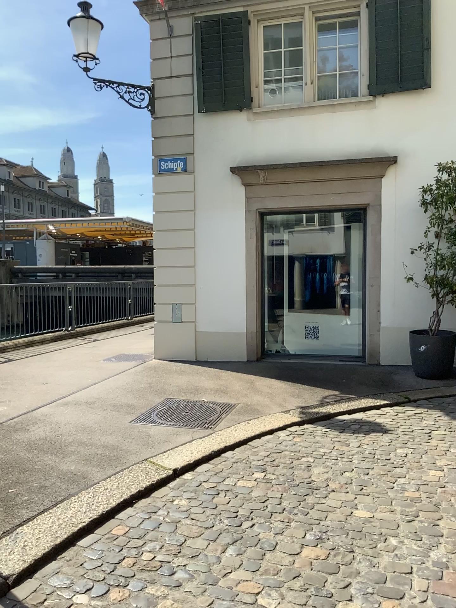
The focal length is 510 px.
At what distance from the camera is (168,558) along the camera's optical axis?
8.50 feet

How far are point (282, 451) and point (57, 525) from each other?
1.79 meters

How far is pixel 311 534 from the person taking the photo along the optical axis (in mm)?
2736

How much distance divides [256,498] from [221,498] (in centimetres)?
23

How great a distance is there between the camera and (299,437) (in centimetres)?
431

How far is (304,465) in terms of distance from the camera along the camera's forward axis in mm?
3689

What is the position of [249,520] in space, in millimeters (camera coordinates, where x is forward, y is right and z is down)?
(2932, 118, 1260)

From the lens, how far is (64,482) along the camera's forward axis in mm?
3361

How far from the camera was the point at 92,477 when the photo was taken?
3439 mm

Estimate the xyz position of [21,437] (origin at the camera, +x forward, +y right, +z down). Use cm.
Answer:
(407, -167, 108)

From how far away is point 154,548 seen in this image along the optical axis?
2680 millimetres

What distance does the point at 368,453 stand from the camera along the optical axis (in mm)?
3832

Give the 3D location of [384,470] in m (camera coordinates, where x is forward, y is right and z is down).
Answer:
(3.50, 1.08, 1.16)

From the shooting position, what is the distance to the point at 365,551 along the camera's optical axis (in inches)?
101
